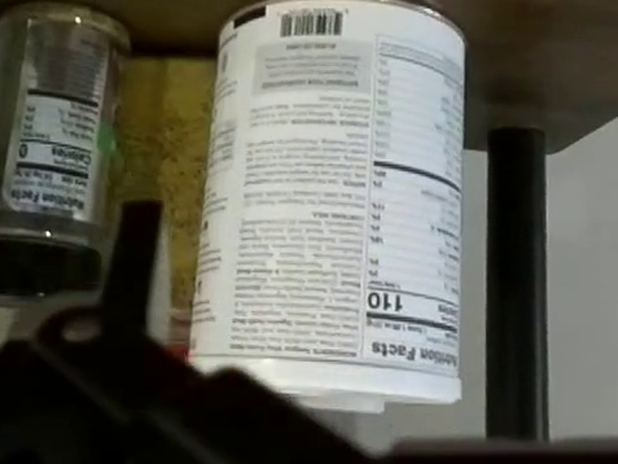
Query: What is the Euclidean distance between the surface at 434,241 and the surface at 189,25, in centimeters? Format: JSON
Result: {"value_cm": 13.7}
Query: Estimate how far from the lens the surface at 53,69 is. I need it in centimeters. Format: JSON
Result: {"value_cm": 36.4}
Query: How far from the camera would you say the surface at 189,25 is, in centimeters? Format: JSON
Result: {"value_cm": 38.9}
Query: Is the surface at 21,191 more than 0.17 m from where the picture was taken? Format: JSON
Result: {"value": true}
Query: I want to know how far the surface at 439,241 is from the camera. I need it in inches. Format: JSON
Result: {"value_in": 13.7}
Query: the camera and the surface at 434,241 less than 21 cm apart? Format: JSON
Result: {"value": false}
